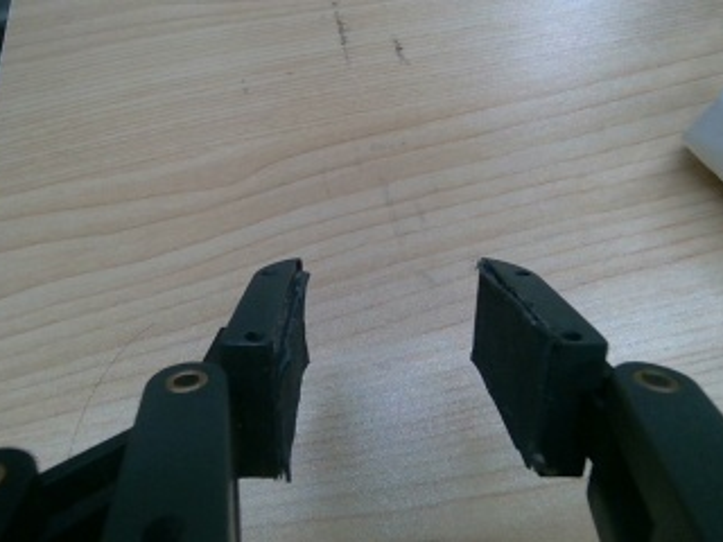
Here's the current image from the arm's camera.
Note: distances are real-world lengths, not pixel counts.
[INFO] est. distance the point at (x=195, y=109) to the point at (x=342, y=290): 9.9 centimeters
[INFO] camera-to-point at (x=116, y=136) distance: 18.5 centimeters
[INFO] the point at (x=570, y=199) to the point at (x=116, y=136) straight line: 16.6 centimeters
[INFO] measured distance the point at (x=687, y=71) to the point at (x=333, y=430): 18.0 centimeters
[INFO] depth to the point at (x=570, y=199): 16.0 centimeters
[INFO] farther from lens, the point at (x=342, y=290) or the point at (x=195, y=109): The point at (x=195, y=109)
